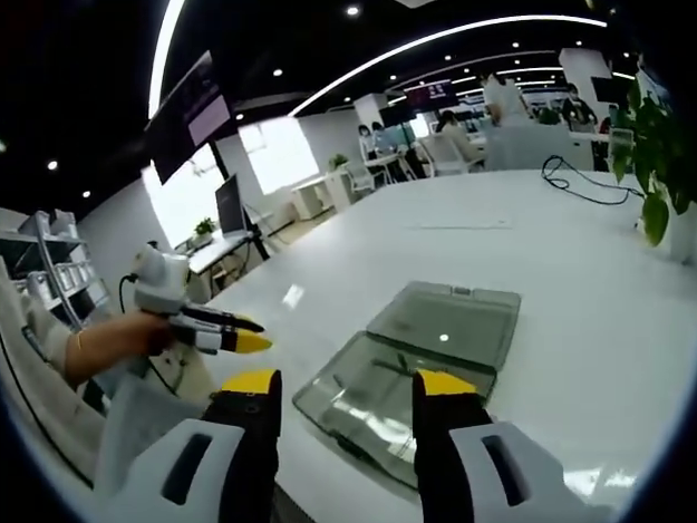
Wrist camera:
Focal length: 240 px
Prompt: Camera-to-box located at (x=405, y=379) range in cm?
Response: 22.9 cm

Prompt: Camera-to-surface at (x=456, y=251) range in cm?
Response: 42.0 cm

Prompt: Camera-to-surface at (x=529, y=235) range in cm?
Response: 36.1 cm

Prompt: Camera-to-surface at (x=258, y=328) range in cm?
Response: 32.5 cm

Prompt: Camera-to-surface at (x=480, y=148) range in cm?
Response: 174.8 cm

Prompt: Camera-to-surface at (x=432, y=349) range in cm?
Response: 22.0 cm

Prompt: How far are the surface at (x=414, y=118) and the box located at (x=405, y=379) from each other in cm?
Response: 379.2 cm

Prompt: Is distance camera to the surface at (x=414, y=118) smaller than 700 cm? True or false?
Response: true

